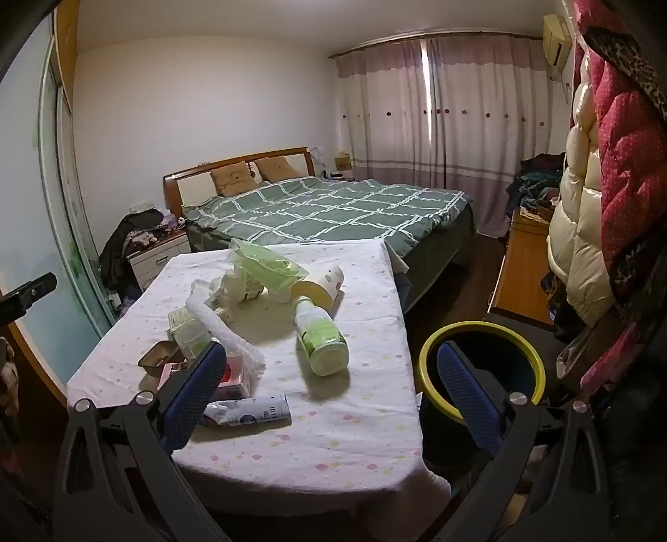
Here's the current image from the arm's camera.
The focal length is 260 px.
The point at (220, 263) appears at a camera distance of 65.7 centimeters.
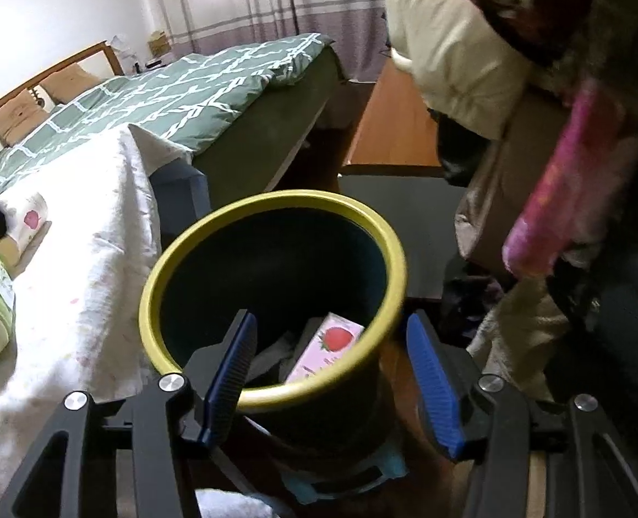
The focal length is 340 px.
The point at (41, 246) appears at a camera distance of 29.5 centimeters.
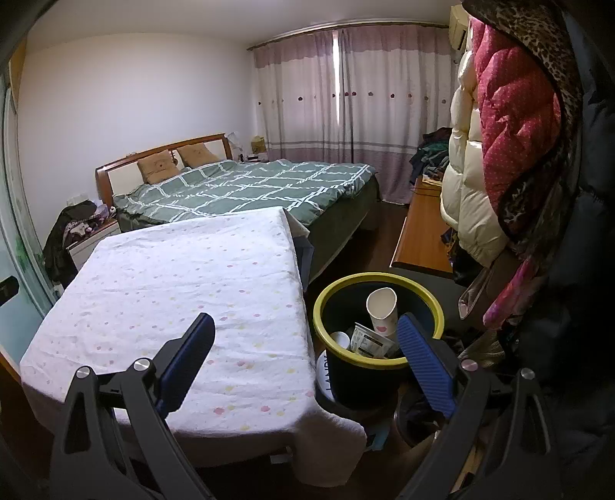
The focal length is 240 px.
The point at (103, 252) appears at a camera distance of 53.6 centimeters.
